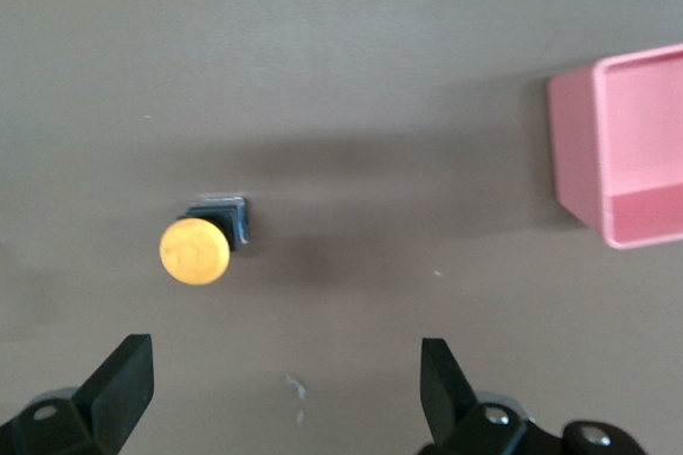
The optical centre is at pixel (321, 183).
- Report the 3D vector pointing from the gripper's fingertips to the yellow button. Axes: x right, y down, z forward. Units: centimeters.
= (-6.1, -2.2, 9.4)
